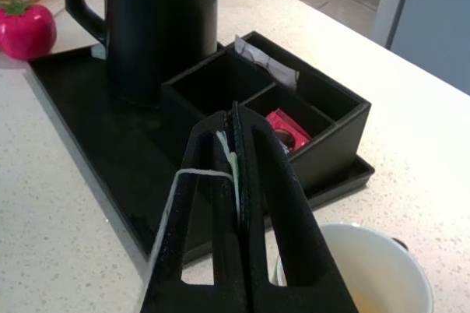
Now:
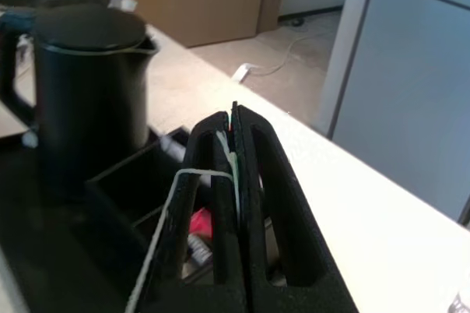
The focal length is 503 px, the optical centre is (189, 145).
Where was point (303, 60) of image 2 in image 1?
out of view
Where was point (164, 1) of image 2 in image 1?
out of view
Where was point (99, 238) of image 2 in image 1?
[174, 142]
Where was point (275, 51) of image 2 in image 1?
out of view
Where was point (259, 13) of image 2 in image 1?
out of view
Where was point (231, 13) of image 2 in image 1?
out of view
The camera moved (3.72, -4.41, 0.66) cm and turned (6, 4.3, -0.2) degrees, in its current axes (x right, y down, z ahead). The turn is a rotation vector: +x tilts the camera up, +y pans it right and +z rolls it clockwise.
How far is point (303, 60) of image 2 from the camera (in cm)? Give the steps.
Match in image 1: out of view, so can't triangulate
Depth by eye ≈ 294.6 cm
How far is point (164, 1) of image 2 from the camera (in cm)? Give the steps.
Match in image 1: out of view, so can't triangulate
Depth by eye ≈ 290.1 cm
